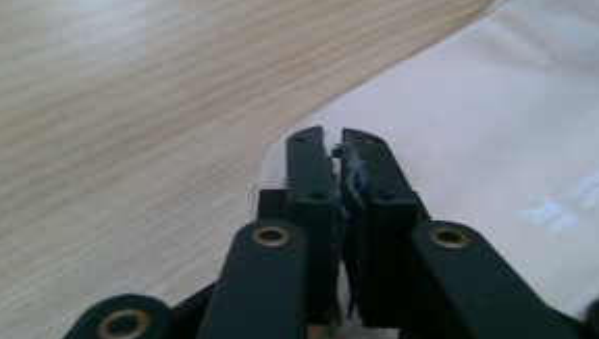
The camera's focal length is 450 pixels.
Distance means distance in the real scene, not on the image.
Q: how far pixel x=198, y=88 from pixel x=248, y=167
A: 0.031 meters
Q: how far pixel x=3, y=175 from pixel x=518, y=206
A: 0.139 meters
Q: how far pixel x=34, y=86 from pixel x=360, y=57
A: 0.101 meters
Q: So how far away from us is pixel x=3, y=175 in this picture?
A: 0.111 meters
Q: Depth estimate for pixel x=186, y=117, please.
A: 0.129 meters
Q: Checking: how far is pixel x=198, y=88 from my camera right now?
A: 0.135 meters
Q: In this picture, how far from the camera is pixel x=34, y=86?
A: 0.126 meters
